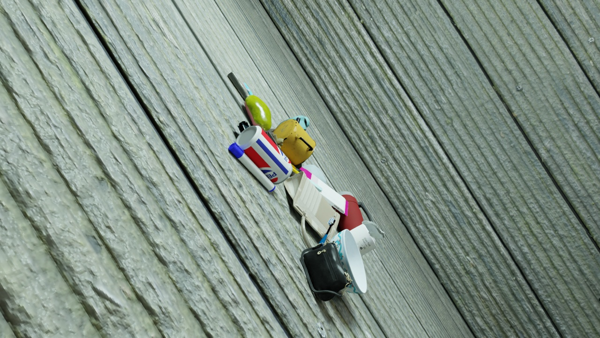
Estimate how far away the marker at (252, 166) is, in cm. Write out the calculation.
Opposite edges: (230, 145), (274, 189)
Real size across the line of sight: about 13.5 cm
Size in pixels = sqrt((274 - 230)^2 + (189 - 145)^2) = 62 px
Focal length: about 430 px
Depth = focal length * real size / size in pixels = 430 * 13.5 / 62 = 93.6 cm
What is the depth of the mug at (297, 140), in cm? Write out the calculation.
Opposite edges: (281, 122), (308, 158)
Real size across the line of sight: about 12.5 cm
Size in pixels = sqrt((308 - 281)^2 + (158 - 122)^2) = 45 px
Depth = focal length * real size / size in pixels = 430 * 12.5 / 45 = 119.4 cm
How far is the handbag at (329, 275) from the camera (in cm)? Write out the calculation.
Opposite edges: (318, 244), (339, 295)
Real size across the line of sight: about 11.4 cm
Size in pixels = sqrt((339 - 318)^2 + (295 - 244)^2) = 55 px
Depth = focal length * real size / size in pixels = 430 * 11.4 / 55 = 89.1 cm
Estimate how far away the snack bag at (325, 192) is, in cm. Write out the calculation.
Opposite edges: (299, 169), (348, 207)
Real size across the line of sight: about 18.6 cm
Size in pixels = sqrt((348 - 299)^2 + (207 - 169)^2) = 62 px
Depth = focal length * real size / size in pixels = 430 * 18.6 / 62 = 129.0 cm
